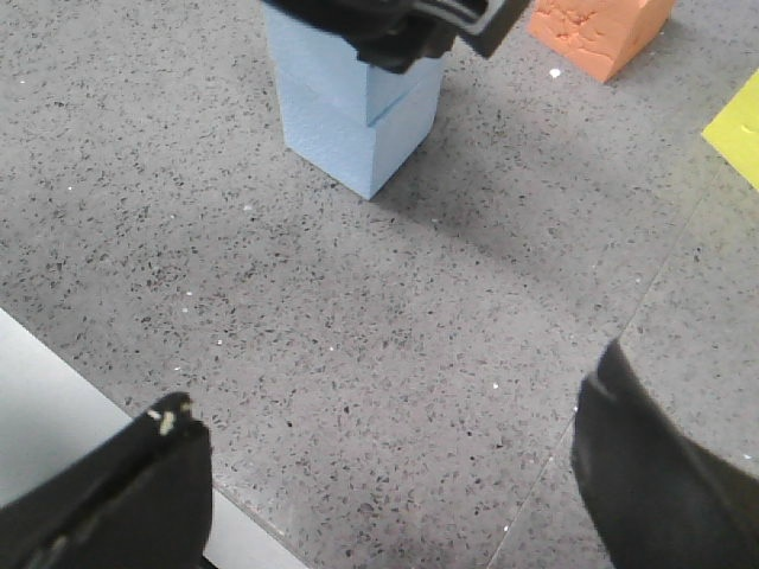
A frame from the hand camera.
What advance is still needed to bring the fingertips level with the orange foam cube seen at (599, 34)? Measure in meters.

around 0.261 meters

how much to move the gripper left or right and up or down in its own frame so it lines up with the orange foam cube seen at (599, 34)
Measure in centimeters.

right 12.1 centimeters; up 7.9 centimeters

